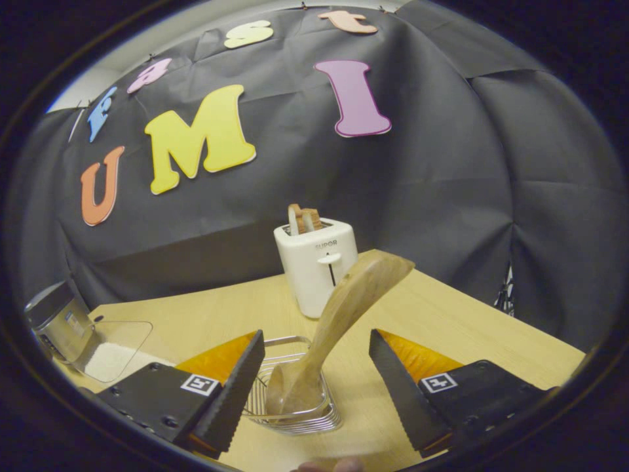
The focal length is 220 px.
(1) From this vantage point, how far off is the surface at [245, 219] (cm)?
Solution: Estimated at 53.5 cm.
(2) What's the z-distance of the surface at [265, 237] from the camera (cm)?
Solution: Roughly 55.8 cm from the viewpoint.
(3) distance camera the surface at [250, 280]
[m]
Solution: I'd estimate 0.601 m.
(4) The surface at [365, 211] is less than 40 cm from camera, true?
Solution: No
